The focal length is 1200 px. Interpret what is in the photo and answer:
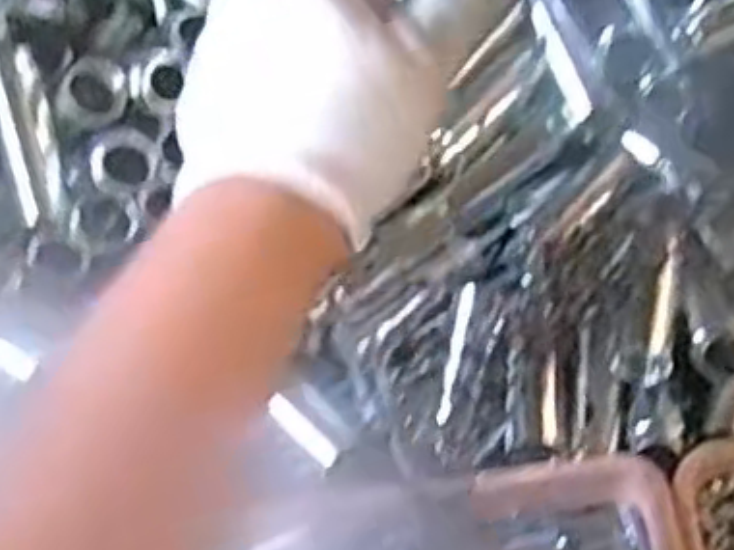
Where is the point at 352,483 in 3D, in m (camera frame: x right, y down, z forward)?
(-0.004, 0.084, 0.487)

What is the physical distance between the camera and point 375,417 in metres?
0.497

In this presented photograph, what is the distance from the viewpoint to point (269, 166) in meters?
0.353

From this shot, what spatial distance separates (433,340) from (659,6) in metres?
0.176

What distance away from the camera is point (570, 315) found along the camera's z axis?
490 millimetres

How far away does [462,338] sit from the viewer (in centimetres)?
50.1

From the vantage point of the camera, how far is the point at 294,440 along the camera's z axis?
0.492 meters

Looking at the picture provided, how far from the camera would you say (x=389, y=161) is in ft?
1.199

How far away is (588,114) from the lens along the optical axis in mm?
522

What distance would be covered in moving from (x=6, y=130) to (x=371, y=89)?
21.9 centimetres

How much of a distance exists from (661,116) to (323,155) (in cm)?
21.9

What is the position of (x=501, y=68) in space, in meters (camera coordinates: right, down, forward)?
(0.062, -0.093, 0.544)

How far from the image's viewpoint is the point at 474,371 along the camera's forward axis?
1.629ft

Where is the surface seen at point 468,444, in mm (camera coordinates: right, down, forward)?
(42, 70, 488)

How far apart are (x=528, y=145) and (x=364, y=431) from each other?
14.6 centimetres

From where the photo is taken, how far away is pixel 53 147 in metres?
0.531
